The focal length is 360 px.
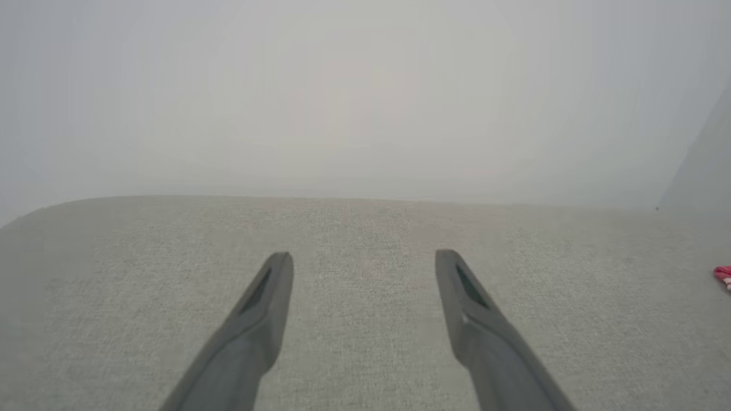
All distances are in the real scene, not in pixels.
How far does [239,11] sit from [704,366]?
0.535 metres

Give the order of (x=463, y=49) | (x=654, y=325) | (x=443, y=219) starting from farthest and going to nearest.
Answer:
(x=463, y=49) → (x=443, y=219) → (x=654, y=325)

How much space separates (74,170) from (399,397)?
53.2 centimetres

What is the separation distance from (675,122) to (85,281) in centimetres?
84.7

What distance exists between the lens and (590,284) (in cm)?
28.6

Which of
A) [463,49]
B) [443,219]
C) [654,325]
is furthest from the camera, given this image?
[463,49]

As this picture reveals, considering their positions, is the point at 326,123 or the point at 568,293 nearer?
the point at 568,293

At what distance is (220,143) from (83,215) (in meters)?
0.191

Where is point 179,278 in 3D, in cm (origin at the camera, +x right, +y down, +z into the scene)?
(-14.1, 5.6, 27.1)

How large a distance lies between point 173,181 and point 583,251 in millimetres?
518

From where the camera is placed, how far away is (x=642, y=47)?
20.48 inches

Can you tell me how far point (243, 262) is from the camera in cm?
29.0

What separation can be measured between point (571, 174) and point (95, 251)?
0.676 meters

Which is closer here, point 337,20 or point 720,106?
point 337,20

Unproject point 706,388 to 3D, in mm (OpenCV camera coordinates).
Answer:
(215, 116, 213)

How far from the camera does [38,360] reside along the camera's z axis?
0.681 feet

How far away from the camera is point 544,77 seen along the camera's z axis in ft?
1.710

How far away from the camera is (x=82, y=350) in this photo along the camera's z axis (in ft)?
0.706

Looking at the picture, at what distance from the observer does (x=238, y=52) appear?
43.9cm

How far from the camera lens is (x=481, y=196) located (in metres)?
0.611

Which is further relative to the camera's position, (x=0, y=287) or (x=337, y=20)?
(x=337, y=20)

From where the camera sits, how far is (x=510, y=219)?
14.52 inches

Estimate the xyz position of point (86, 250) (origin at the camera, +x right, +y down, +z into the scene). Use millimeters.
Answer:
(-235, 38, 299)
